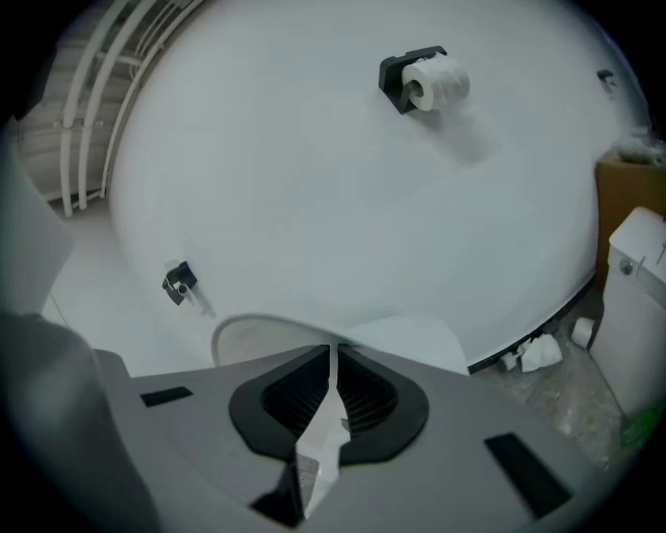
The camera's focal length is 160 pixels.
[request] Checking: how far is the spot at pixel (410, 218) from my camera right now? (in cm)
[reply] It's roughly 35.0 cm from the lens.
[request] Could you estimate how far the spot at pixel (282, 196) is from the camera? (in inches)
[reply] It's about 15.2 in away.
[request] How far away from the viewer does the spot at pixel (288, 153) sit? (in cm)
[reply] Around 34.0 cm.
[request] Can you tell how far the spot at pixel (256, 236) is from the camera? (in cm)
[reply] That's 44.4 cm.
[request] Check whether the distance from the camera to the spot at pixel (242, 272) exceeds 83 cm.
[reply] No
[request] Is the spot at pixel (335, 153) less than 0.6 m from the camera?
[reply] Yes
